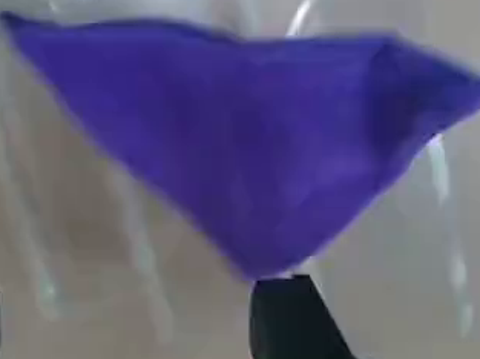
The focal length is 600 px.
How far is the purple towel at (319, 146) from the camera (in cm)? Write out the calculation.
True span: about 10.3 cm
Edge pixels: (313, 253), (327, 36)
Span in pixels = sqrt((327 - 313)^2 + (253 - 36)^2) = 217 px
Depth = focal length * true span / span in pixels = 600 * 10.3 / 217 = 28.5 cm
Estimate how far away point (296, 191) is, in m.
0.28
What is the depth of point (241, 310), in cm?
45.4
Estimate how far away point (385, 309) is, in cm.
46.4
